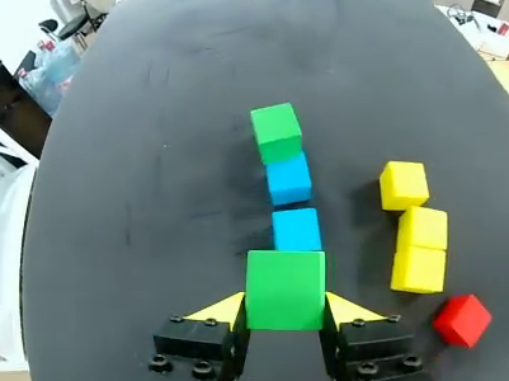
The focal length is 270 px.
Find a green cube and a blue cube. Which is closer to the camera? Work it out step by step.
Green cube: at (284, 278), depth ≈ 10.4 cm
Blue cube: at (295, 226), depth ≈ 18.3 cm
Depths: 10.4 < 18.3
Answer: green cube
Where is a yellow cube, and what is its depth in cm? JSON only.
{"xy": [403, 182], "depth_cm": 19.1}
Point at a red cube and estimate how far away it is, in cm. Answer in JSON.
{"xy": [462, 321], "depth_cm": 14.6}
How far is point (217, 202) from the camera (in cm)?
22.5
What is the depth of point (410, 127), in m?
0.247
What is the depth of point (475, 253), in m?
0.193
